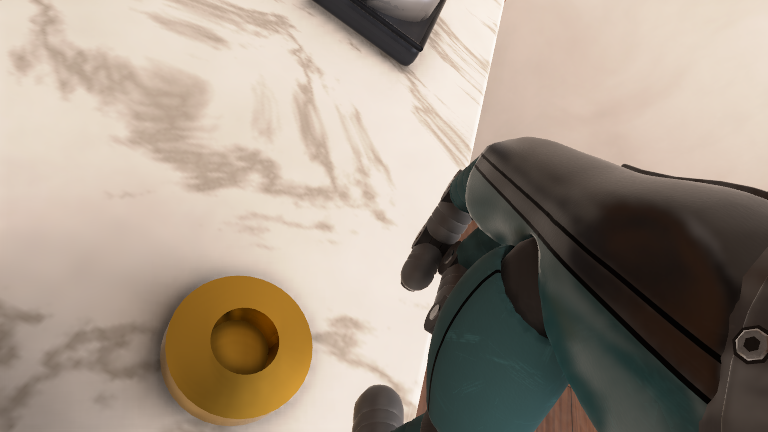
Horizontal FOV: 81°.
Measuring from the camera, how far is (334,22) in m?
0.435

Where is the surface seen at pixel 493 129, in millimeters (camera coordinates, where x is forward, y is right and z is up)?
(1928, 470, 371)

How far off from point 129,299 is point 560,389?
7.61 inches

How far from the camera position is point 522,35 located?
164.3cm

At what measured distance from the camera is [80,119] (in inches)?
9.62

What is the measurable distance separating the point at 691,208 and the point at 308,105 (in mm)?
314

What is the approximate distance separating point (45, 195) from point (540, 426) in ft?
5.248

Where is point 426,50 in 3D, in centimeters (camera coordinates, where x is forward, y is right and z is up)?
(50.4, 4.8, 18.6)

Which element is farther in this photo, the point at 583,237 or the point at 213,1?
the point at 213,1

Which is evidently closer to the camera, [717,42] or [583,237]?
[583,237]

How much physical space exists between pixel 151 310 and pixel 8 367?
0.054m

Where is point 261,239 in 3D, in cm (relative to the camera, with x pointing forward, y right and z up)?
(26.2, -7.1, -1.4)

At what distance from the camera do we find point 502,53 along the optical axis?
170.5 centimetres

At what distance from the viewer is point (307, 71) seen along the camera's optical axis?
1.217 feet

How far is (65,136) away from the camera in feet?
0.770

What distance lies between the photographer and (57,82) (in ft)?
0.818

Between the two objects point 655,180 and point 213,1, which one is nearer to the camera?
point 655,180

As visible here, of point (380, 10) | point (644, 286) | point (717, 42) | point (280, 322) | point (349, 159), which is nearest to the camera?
point (644, 286)

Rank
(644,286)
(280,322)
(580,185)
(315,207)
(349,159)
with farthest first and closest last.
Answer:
(349,159)
(315,207)
(280,322)
(580,185)
(644,286)

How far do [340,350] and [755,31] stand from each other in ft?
6.040

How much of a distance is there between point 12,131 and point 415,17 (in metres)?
0.357

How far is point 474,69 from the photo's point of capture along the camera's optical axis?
542 mm

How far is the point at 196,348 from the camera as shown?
19.7 cm
